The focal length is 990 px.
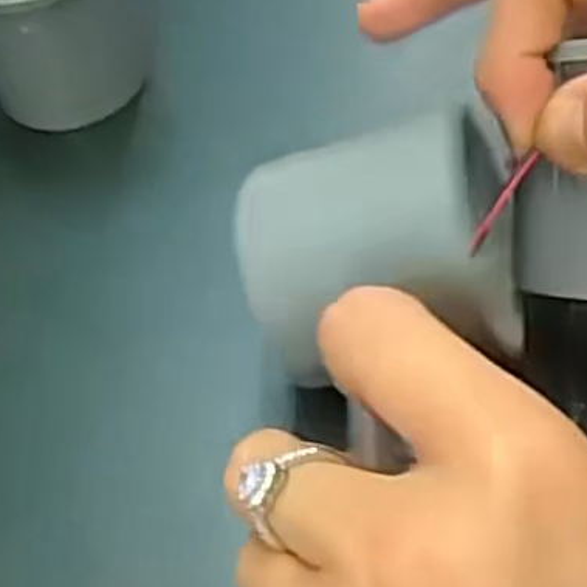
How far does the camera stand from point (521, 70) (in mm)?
201

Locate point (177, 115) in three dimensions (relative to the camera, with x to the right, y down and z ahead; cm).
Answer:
(-3.7, -5.7, 32.4)

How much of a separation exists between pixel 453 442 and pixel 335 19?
0.777 ft

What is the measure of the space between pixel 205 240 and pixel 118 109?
0.166ft

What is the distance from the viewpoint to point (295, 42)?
346mm

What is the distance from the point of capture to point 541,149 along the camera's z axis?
0.206 metres

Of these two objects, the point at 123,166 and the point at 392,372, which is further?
the point at 123,166

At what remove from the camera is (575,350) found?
0.806 feet

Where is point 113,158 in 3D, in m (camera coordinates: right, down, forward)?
(-0.056, -0.042, 0.314)

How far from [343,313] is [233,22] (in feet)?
0.666

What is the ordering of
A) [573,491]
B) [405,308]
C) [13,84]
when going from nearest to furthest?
[573,491] < [405,308] < [13,84]

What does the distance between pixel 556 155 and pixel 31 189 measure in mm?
165

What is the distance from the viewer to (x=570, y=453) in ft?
0.468

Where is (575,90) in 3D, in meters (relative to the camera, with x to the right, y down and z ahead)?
(0.054, -0.038, 0.198)

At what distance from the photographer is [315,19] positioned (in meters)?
0.353

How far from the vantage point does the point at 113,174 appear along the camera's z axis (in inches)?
12.27

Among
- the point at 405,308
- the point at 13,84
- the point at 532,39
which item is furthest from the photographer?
the point at 13,84

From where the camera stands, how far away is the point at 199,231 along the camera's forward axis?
310mm

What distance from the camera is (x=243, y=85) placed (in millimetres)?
336

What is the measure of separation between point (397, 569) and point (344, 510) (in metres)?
0.016

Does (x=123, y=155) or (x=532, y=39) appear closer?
(x=532, y=39)

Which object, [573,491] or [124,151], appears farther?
[124,151]
